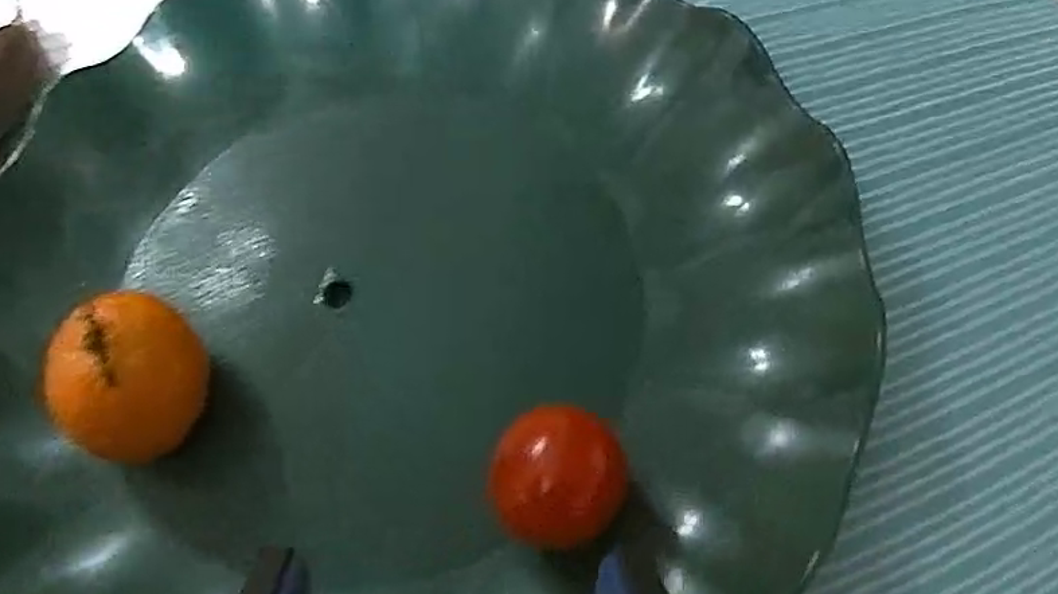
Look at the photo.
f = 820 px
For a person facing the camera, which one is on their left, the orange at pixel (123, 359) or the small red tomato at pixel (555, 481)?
the small red tomato

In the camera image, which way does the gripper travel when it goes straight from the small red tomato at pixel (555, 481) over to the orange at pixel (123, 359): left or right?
left

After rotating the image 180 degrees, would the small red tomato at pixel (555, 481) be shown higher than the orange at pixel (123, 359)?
yes

